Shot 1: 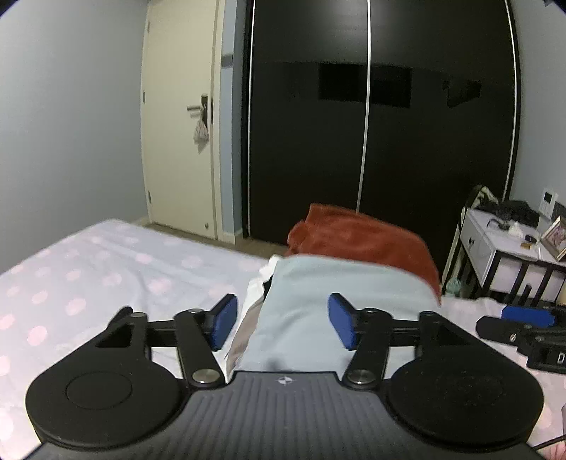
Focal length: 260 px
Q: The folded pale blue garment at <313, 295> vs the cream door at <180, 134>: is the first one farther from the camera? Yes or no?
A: No.
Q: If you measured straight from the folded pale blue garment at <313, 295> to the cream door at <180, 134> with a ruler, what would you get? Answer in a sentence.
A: I'd say 5.4 feet.
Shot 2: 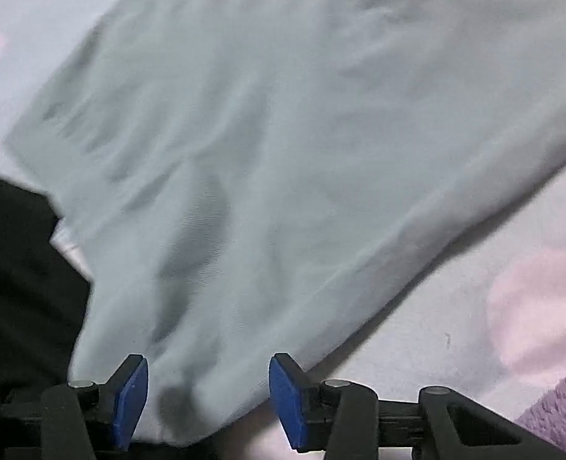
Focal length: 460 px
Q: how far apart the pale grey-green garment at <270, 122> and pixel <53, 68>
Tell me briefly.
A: roughly 0.8 feet
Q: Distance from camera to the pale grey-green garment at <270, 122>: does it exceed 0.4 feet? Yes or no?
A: Yes.
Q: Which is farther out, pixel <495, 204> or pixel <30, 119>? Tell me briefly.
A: Pixel <30, 119>.
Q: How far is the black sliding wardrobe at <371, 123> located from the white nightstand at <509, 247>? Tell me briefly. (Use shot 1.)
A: ~3.1 feet
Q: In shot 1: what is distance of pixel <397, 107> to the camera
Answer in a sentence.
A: It's roughly 3.8 feet from the lens.
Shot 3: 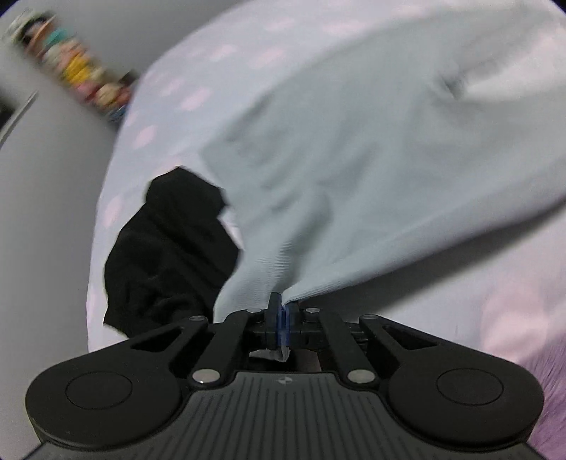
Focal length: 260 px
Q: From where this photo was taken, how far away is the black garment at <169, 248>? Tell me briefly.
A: 0.9 feet or so.
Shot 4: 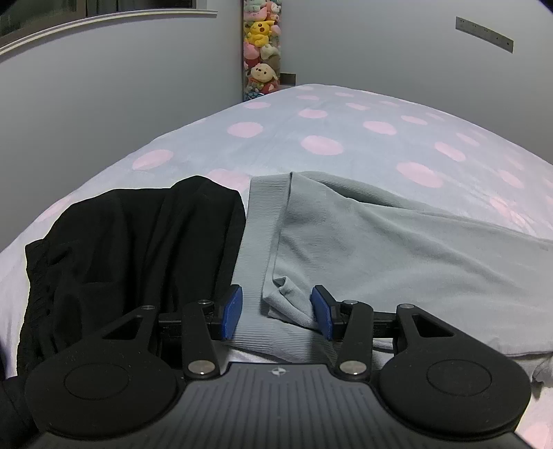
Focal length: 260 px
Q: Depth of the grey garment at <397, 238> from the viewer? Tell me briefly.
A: Around 0.6 feet.
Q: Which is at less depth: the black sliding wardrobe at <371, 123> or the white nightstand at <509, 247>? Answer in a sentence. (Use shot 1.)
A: The closer one is the white nightstand.
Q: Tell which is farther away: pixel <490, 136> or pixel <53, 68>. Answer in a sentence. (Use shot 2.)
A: Pixel <53, 68> is the farther one.
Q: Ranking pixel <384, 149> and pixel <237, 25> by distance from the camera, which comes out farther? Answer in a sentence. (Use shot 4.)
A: My answer is pixel <237, 25>.
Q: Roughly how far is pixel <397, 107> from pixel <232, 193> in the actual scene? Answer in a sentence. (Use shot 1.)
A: The distance is about 3.6 feet.
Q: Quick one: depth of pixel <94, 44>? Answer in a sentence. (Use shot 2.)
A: The depth is 1.1 feet.
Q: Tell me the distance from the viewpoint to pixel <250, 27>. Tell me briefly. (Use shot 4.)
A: About 4.4 feet from the camera.
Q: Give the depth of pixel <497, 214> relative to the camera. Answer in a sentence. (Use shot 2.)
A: Its depth is about 0.7 feet.
